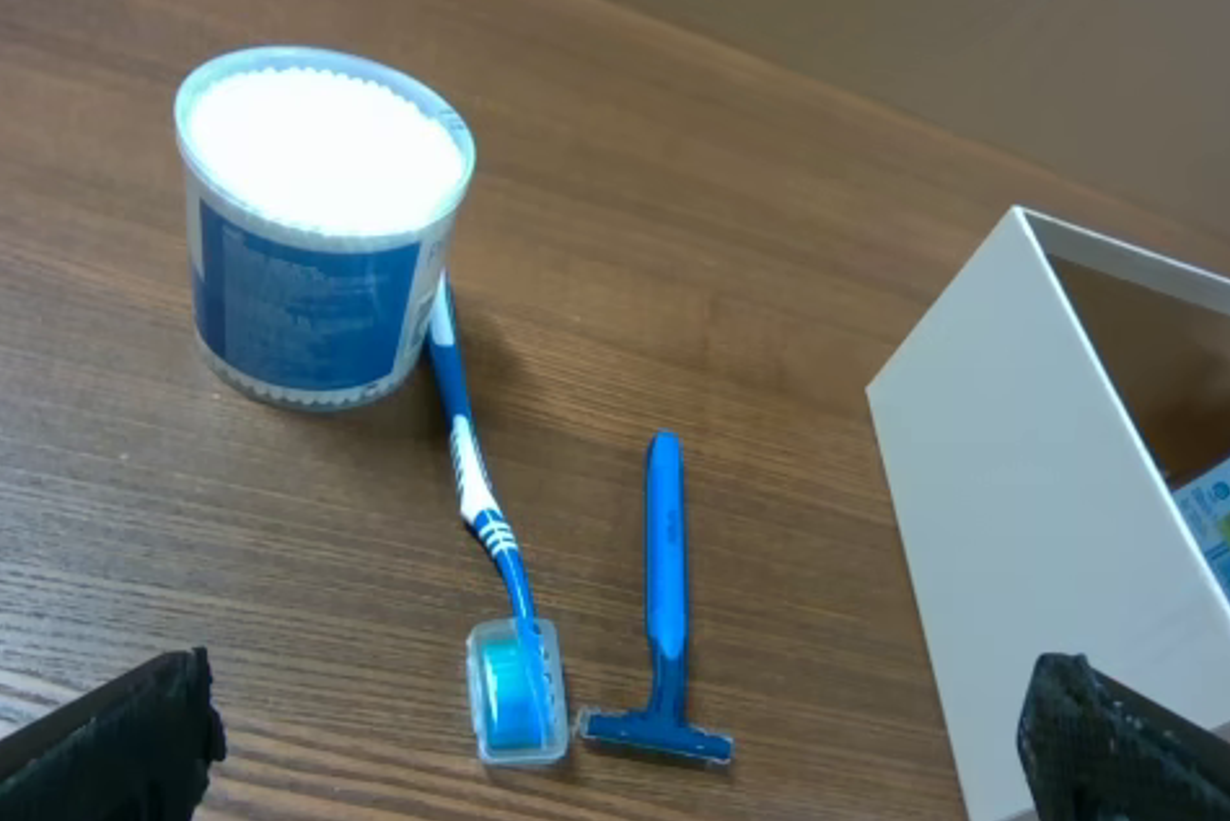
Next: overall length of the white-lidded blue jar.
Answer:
Roughly 108 millimeters at its longest.
